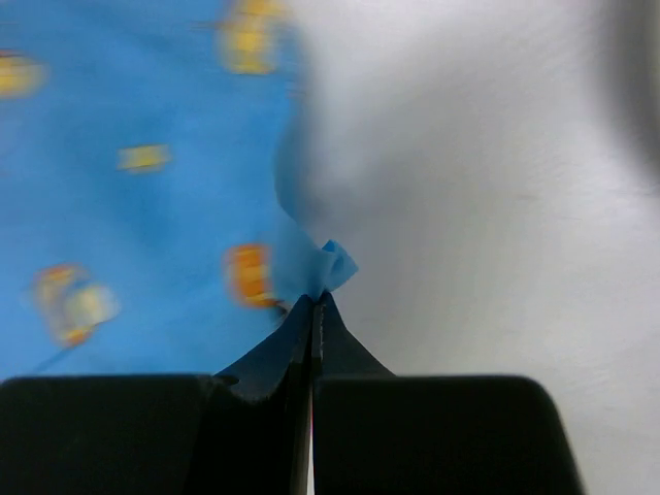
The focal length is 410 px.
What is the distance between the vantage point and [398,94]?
0.463ft

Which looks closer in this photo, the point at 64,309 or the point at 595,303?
the point at 595,303

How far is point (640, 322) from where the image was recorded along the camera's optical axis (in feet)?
0.546

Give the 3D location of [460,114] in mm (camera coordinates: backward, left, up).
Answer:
(-141, -44, 47)

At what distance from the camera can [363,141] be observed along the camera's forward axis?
15.1 cm

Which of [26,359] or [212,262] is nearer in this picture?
[212,262]

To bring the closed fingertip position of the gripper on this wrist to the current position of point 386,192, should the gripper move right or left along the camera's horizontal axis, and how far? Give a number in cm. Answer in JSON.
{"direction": "right", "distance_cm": 2.6}

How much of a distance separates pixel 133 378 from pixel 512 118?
14.2cm

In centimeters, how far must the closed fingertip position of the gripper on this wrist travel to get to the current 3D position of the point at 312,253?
2.3

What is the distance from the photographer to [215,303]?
0.194 m

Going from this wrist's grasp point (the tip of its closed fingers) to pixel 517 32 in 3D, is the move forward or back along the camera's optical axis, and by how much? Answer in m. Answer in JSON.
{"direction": "back", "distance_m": 0.023}

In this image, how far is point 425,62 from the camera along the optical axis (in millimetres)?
135

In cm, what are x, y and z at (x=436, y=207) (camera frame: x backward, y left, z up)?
(-15.8, -4.1, 1.7)

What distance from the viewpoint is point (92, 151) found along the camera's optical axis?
0.164 meters

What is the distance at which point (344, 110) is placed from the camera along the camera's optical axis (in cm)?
14.7

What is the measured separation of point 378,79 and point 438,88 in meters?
0.021

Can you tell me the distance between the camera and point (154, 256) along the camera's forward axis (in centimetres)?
18.5

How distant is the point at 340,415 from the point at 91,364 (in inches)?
9.19

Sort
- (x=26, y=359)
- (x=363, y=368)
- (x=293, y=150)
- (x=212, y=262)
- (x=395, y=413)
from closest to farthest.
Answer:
(x=395, y=413)
(x=363, y=368)
(x=293, y=150)
(x=212, y=262)
(x=26, y=359)

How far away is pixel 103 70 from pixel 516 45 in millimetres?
145

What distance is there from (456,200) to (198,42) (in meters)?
0.109

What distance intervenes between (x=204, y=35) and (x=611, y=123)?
13.9 cm

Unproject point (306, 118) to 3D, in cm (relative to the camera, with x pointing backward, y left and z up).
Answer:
(-15.0, 0.9, 4.9)

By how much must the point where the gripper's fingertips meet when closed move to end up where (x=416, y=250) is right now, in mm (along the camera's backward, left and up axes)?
(-19, -40, 19)

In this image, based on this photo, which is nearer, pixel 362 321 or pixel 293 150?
pixel 293 150

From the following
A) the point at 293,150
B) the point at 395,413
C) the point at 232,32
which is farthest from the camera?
the point at 293,150

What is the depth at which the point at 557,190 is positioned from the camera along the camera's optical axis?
0.147 m
